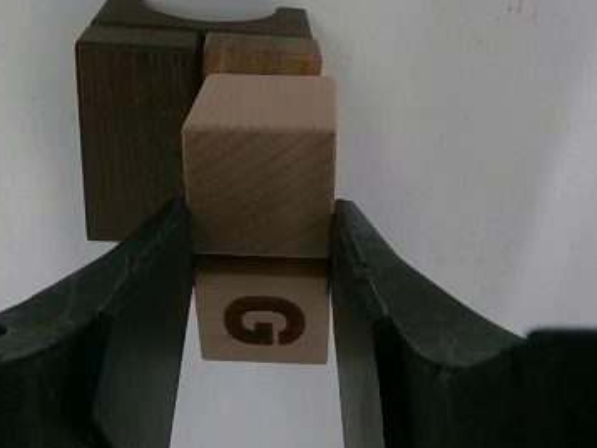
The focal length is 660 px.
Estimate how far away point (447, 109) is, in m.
0.221
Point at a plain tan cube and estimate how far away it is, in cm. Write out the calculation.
Location: (241, 54)
Opposite edges: (204, 53), (321, 53)
Size in the image = 321 - 204 = 117 px
True size ≈ 2.9 cm
Depth = focal length × true size / size in the image = 660 × 2.9 / 117 = 16.4 cm
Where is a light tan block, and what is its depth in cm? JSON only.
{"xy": [260, 132], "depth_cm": 12.4}
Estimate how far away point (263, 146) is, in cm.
12.5
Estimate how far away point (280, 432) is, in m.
0.289
